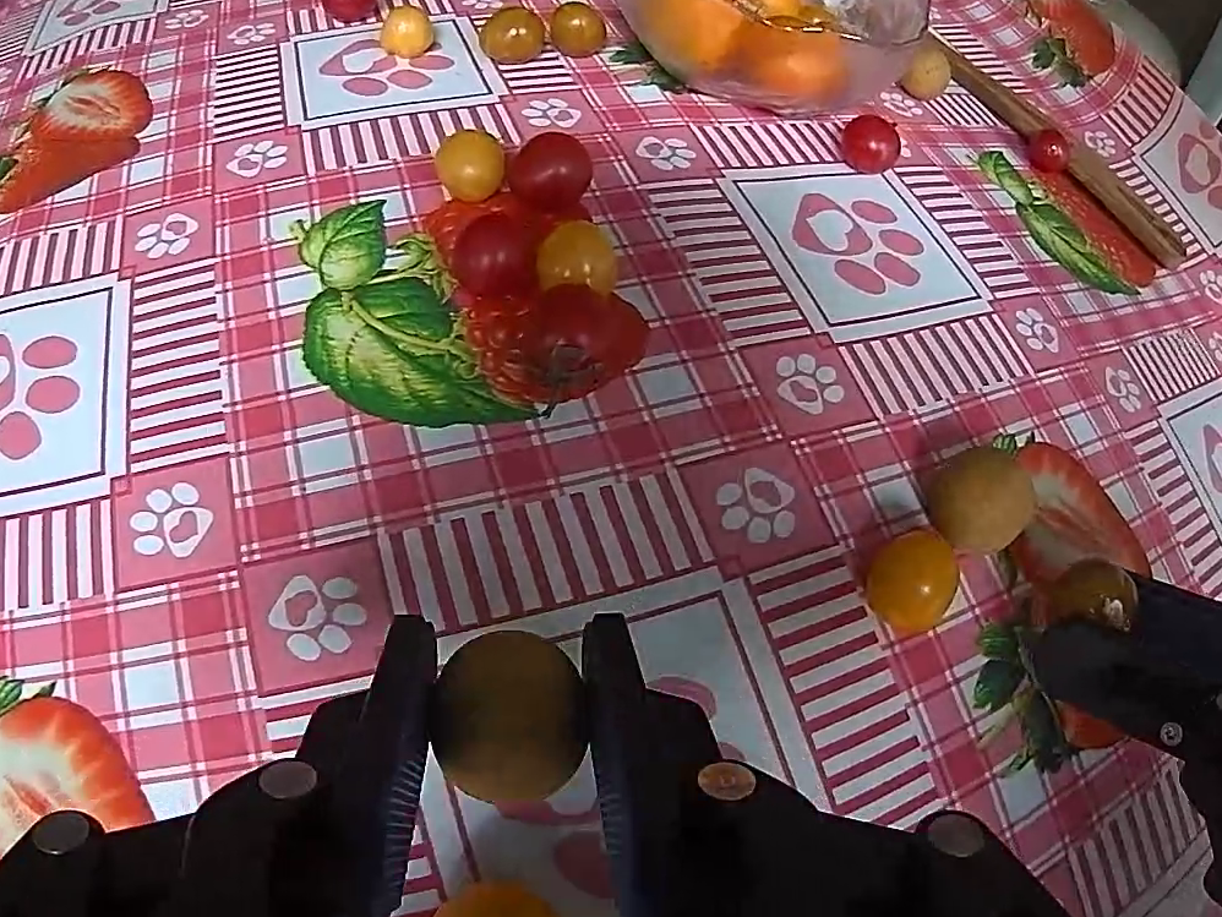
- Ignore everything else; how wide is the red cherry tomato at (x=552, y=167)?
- 2.1 centimetres
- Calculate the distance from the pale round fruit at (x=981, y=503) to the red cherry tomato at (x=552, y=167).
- 14.0 centimetres
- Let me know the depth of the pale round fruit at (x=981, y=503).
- 14.7 centimetres
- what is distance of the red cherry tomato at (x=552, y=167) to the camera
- 19.7 centimetres
